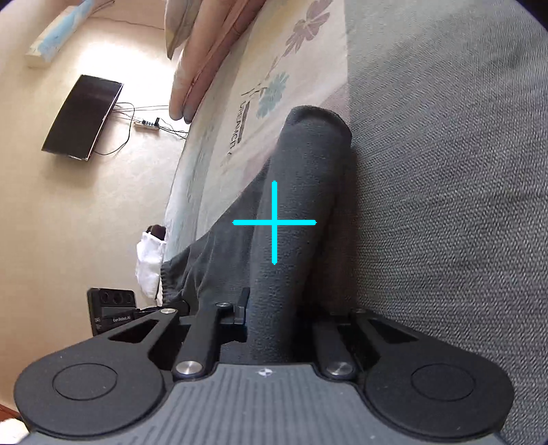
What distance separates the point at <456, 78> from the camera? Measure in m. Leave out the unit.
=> 0.072
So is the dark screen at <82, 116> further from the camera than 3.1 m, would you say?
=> No
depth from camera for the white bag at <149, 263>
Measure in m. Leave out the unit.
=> 0.940
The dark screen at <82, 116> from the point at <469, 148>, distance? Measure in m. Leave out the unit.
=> 2.141
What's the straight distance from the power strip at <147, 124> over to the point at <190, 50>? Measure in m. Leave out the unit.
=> 1.138
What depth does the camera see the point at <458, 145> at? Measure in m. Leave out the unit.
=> 0.072
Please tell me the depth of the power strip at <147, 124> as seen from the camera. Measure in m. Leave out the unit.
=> 1.716
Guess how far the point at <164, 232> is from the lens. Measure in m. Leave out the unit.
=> 1.012
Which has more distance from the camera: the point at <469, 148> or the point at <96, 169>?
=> point at <96, 169>
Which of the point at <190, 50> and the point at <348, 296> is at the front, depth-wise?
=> point at <348, 296>
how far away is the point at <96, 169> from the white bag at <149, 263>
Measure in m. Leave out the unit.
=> 1.157
